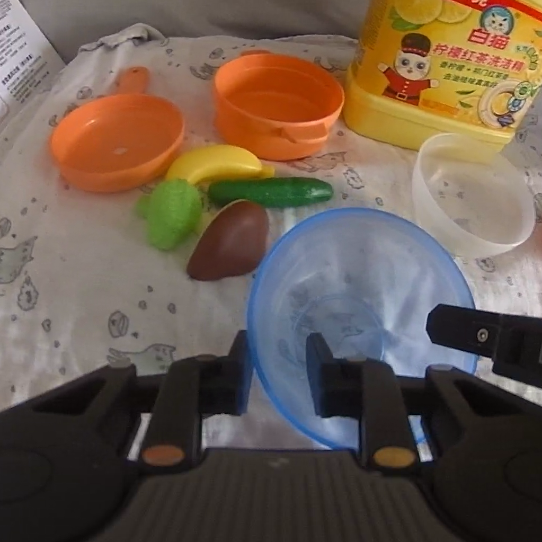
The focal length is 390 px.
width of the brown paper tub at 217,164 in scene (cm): Not in view.
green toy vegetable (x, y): 174,214
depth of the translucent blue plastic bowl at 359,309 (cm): 19
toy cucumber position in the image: 272,191
